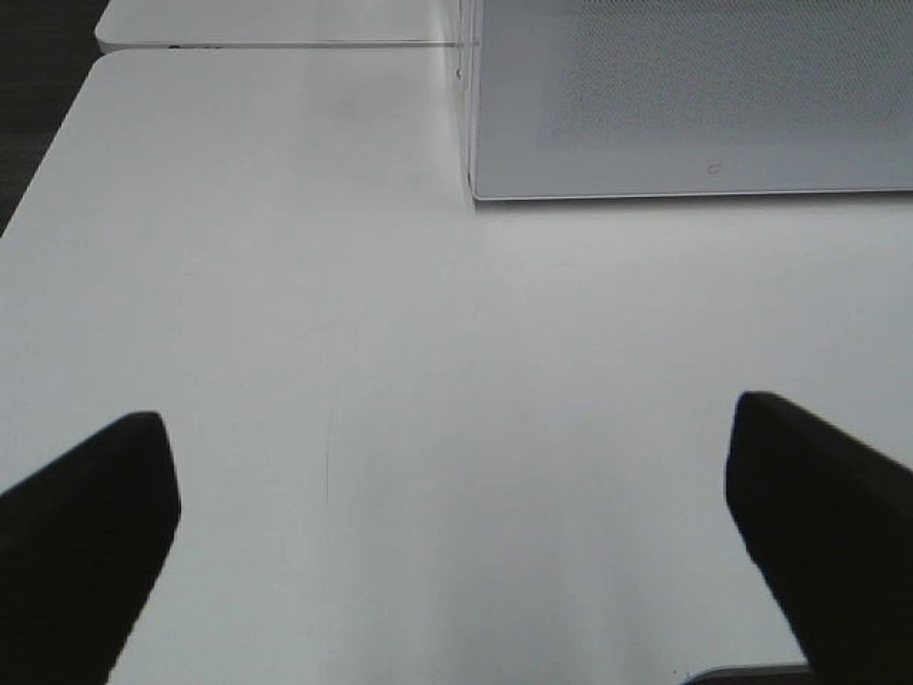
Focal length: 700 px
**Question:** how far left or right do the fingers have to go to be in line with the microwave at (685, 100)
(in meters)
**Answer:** Probably 0.160 meters to the right.

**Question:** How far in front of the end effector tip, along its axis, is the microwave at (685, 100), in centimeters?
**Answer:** 38.8 centimeters or so.

